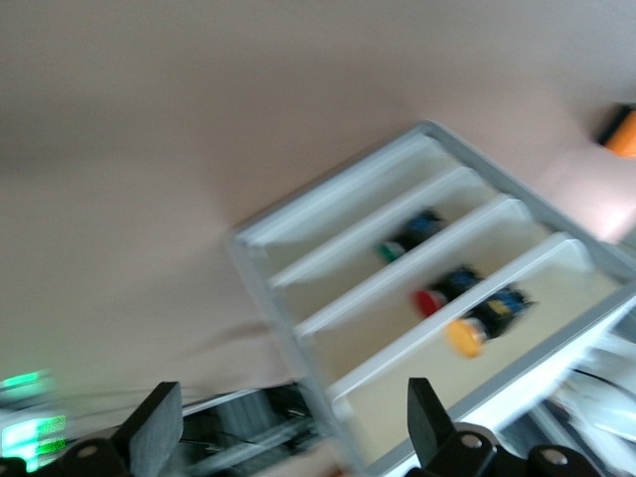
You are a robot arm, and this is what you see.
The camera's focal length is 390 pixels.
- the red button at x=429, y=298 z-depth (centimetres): 37
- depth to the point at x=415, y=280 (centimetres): 38
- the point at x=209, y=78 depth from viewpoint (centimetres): 31
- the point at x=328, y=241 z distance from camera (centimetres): 40
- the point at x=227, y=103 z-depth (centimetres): 34
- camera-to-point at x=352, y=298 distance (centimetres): 36
